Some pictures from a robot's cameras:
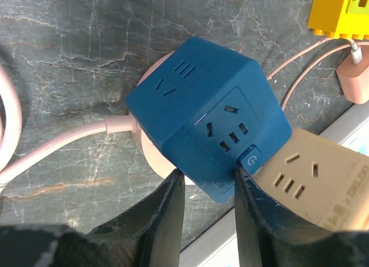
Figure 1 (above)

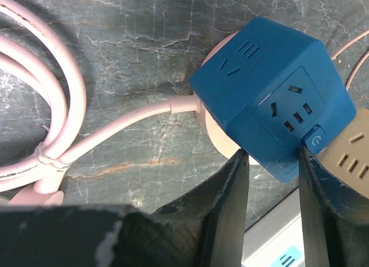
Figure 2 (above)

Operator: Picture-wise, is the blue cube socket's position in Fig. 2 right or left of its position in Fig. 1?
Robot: right
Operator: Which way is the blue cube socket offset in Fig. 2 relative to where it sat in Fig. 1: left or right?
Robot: right
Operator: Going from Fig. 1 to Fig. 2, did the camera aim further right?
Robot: no
